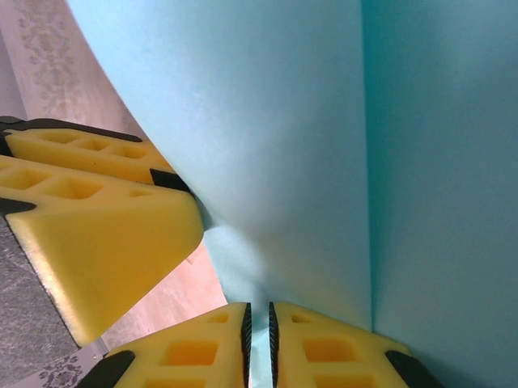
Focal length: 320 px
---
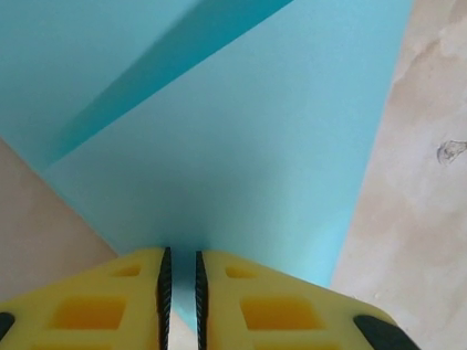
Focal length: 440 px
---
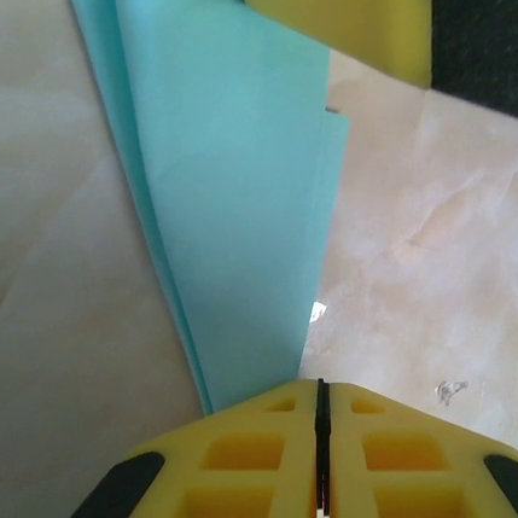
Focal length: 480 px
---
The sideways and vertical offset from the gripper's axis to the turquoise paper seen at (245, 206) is 14 mm to the left and 39 mm up.
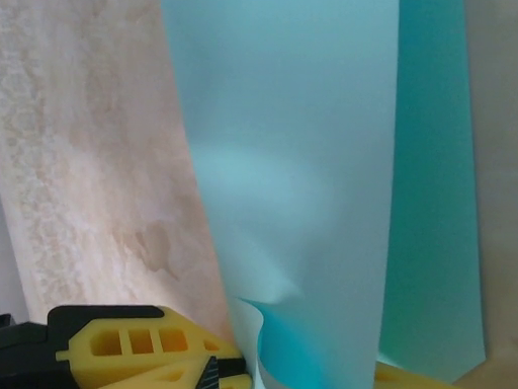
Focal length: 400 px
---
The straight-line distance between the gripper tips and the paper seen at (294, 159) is 54 mm.
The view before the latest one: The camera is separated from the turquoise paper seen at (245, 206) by 85 mm.
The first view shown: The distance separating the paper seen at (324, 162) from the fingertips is 53 mm.
